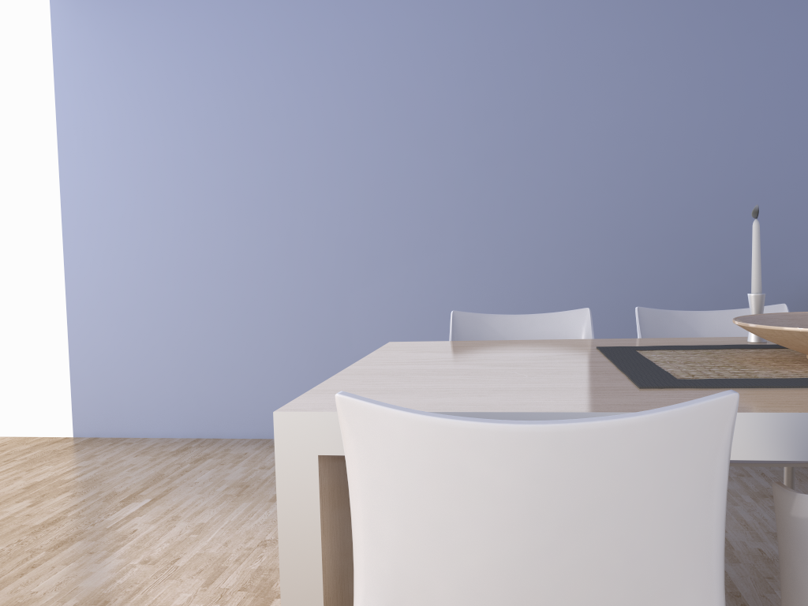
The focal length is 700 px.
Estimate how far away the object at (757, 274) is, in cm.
177.2
